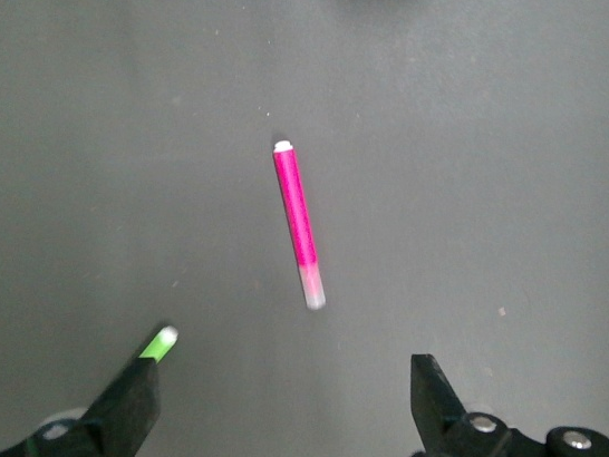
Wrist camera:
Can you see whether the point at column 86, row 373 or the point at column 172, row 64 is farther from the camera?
My answer is the point at column 86, row 373.

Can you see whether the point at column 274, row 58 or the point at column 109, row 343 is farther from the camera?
My answer is the point at column 109, row 343.

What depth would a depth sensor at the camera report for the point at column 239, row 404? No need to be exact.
Estimated at 38 centimeters.

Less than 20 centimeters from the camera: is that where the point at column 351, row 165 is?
No.

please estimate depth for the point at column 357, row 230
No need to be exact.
It's 34 centimeters away.

